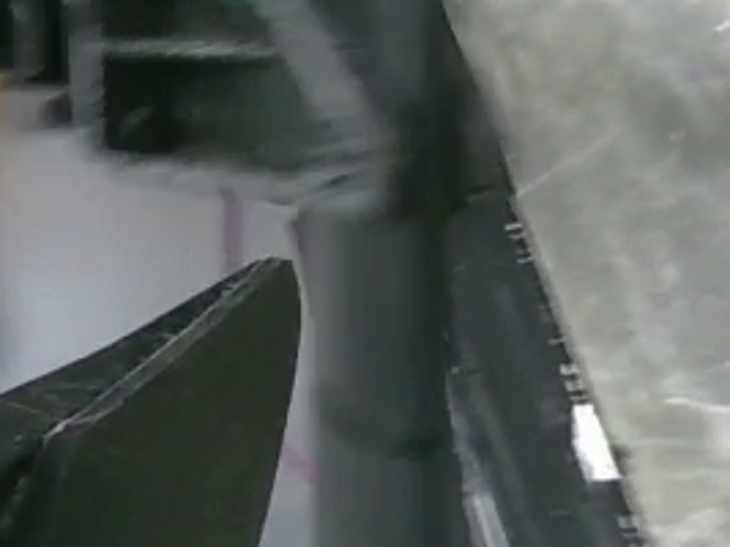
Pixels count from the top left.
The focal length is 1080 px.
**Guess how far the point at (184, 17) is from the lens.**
roughly 21.0 cm

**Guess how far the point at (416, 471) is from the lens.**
roughly 18.7 cm

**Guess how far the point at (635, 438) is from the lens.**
roughly 40.1 cm

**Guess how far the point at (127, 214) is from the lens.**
roughly 66.2 cm

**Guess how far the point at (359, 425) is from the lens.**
roughly 19.2 cm

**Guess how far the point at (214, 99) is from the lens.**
roughly 20.3 cm

